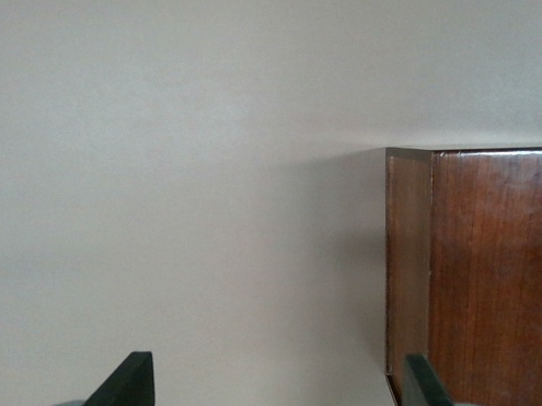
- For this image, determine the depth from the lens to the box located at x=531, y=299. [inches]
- About 15in.
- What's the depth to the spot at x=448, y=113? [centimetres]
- I'd say 56cm.
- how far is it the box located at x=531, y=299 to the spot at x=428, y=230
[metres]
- 0.12m or so.
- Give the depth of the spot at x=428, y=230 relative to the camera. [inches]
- Estimated at 15in.
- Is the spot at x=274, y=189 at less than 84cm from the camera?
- yes
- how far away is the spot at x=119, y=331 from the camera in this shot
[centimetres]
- Roughly 64cm.
